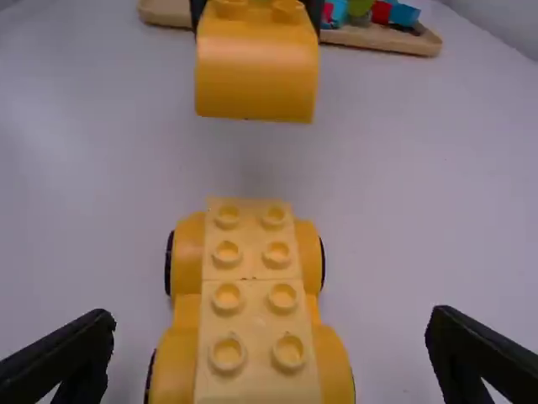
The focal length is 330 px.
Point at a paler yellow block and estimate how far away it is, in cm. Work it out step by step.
Position in the image: (256, 45)
Edge pixels: (196, 57), (317, 62)
Span in the image = sqrt((317 - 196)**2 + (62 - 57)**2) = 121 px
Physical span ~ 3.2 cm
Distance = focal length * physical span / span in the image = 330 * 3.2 / 121 = 8.7 cm
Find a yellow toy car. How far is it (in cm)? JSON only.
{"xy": [247, 340], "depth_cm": 9.3}
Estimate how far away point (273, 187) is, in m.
0.198
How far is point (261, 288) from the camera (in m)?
0.105
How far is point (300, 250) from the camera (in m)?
0.124
